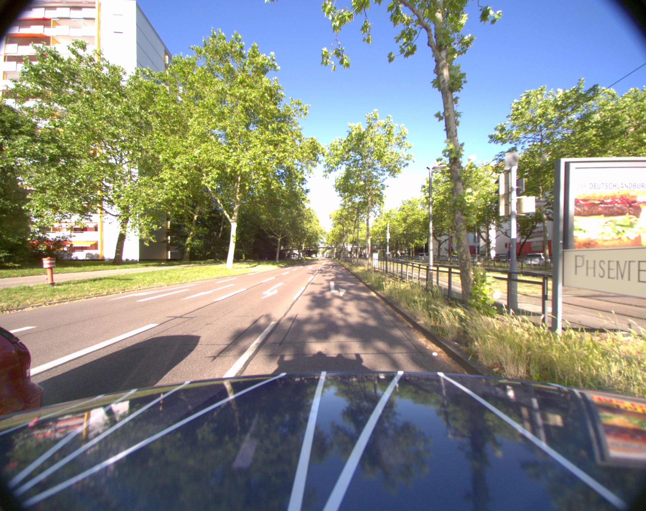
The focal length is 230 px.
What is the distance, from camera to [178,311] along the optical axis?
750cm

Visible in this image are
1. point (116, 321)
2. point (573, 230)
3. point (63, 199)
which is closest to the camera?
point (573, 230)

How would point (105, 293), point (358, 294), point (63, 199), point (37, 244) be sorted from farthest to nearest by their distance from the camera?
point (37, 244) → point (63, 199) → point (105, 293) → point (358, 294)

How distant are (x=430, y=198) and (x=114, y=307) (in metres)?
11.9

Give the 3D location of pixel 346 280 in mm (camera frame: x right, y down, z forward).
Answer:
(1419, 1458, 14839)

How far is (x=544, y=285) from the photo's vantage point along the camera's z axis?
3528mm

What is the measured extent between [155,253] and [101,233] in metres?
7.22

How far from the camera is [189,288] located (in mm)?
12938

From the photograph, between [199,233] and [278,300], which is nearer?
[278,300]

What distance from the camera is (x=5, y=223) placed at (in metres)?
13.4

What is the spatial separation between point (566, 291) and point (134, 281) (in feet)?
55.9

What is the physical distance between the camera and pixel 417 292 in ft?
24.0

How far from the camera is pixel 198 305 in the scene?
844 cm

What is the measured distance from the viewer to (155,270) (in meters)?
18.3

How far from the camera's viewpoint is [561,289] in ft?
10.5

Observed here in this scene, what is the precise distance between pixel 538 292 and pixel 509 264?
232 cm

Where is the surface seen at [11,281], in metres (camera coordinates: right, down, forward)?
(-16.18, 1.21, 11.73)

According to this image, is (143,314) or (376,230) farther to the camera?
(376,230)

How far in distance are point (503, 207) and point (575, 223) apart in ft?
9.50

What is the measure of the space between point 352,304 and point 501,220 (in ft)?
15.6

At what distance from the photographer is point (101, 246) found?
112 feet

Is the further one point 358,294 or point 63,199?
point 63,199

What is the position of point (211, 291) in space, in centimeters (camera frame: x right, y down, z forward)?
(-580, 172, 1166)
